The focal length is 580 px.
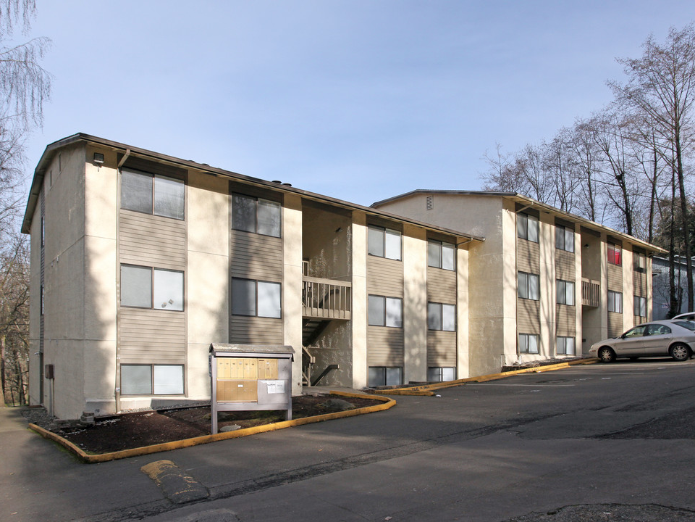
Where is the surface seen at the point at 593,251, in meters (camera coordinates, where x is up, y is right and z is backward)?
(0.57, 14.25, -33.85)

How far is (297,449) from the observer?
10.2 m

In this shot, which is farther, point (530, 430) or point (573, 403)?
point (573, 403)

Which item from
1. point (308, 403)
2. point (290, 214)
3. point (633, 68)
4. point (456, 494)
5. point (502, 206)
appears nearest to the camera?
point (456, 494)

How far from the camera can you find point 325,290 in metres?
21.8

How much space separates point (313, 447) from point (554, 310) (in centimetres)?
2230

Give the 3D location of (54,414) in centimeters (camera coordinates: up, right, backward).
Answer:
(-479, -917, -1807)

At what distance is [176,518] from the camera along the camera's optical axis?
6.78 meters

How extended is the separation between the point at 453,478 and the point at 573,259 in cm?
2632

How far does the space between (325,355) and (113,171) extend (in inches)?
418

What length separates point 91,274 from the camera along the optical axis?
47.8ft

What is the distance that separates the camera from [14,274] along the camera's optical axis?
3002 centimetres

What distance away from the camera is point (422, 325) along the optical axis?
80.1 feet

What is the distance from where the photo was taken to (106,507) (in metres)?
7.52

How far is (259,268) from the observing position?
18.3 meters

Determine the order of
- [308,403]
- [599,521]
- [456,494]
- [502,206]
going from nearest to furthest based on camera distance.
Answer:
[599,521], [456,494], [308,403], [502,206]

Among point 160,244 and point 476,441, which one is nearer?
point 476,441

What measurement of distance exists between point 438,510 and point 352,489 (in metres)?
1.52

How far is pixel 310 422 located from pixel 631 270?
30465 millimetres

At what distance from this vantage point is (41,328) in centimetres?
2098

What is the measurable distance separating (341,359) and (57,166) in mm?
11591

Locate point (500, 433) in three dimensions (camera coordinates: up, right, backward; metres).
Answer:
(-3.08, 2.73, -10.40)

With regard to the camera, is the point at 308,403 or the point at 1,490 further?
the point at 308,403
